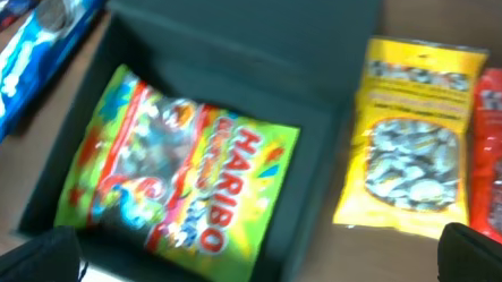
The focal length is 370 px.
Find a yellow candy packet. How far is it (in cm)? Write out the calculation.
Position in the image: (403, 194)
Endpoints: (399, 229), (425, 44)
Apparent size = √((425 − 399)² + (229 − 44)²) = 187 px
Physical size ≈ 16.6 cm
Depth = focal length × physical size ÷ apparent size = 370 × 16.6 ÷ 187 = 32.8 cm
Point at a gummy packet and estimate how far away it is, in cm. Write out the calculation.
Position in the image: (173, 181)
Endpoints: (82, 143), (271, 211)
Apparent size = √((271 − 82)² + (211 − 143)²) = 201 px
Physical size ≈ 16.7 cm
Depth = focal length × physical size ÷ apparent size = 370 × 16.7 ÷ 201 = 30.7 cm
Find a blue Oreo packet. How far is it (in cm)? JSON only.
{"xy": [31, 59], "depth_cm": 32.2}
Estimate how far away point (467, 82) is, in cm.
32.7
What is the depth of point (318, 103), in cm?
32.3
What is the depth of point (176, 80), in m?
0.35
